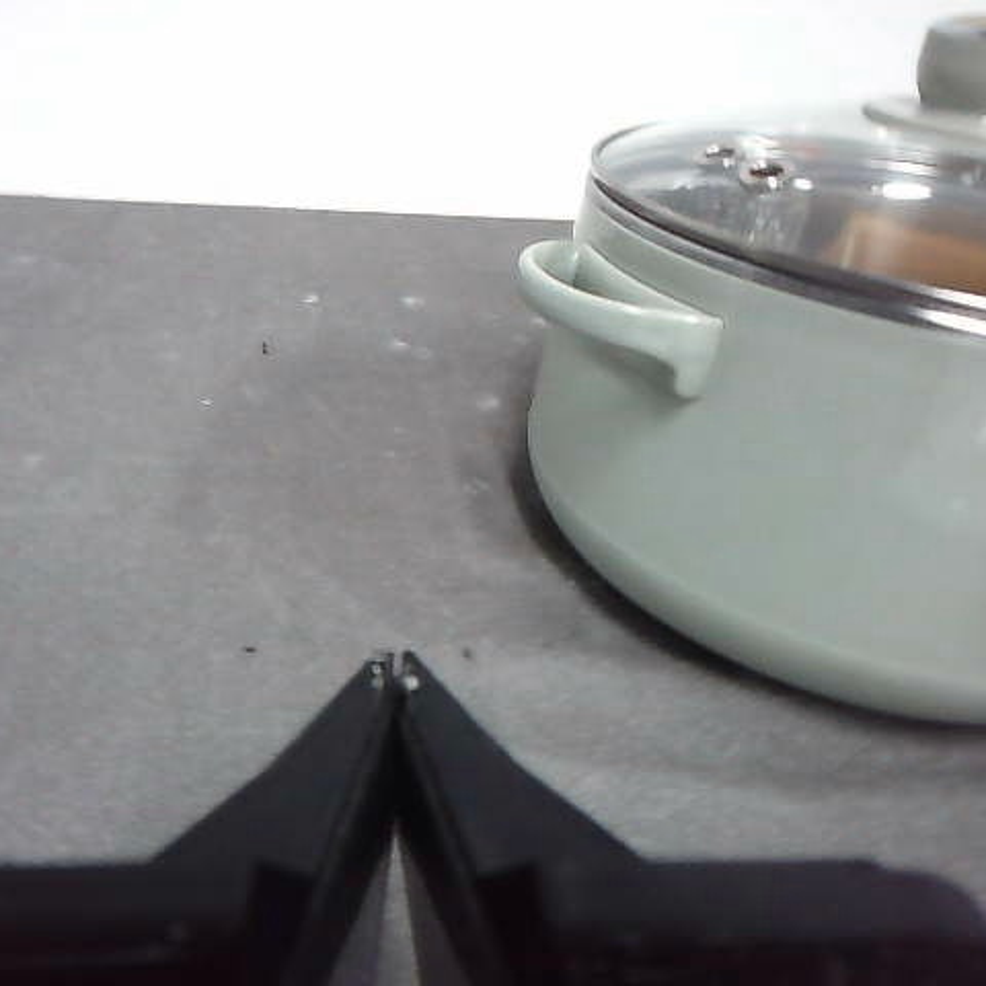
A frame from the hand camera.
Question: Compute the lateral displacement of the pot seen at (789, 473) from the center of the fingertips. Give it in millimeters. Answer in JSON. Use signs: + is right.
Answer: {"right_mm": 110}

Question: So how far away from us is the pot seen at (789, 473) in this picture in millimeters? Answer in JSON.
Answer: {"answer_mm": 260}

